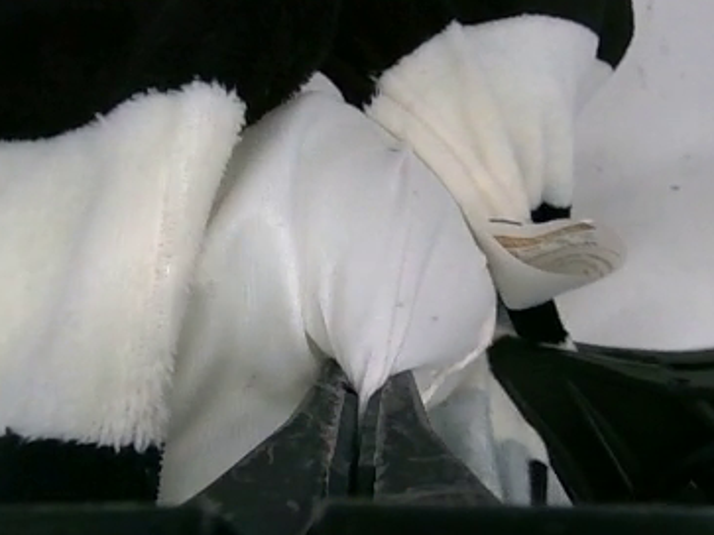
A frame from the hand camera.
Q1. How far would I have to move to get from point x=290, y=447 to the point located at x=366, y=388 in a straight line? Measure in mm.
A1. about 29 millimeters

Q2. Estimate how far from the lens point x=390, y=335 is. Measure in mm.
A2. about 147 millimeters

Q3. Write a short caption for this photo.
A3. Gripper pinching white fabric

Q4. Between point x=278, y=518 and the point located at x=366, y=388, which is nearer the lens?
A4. point x=278, y=518

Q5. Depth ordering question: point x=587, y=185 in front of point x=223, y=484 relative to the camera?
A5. nope

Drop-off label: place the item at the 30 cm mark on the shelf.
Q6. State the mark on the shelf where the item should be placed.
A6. 30 cm

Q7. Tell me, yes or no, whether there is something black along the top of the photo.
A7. Yes

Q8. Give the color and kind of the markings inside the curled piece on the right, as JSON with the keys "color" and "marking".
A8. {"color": "brown", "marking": "curved lines"}

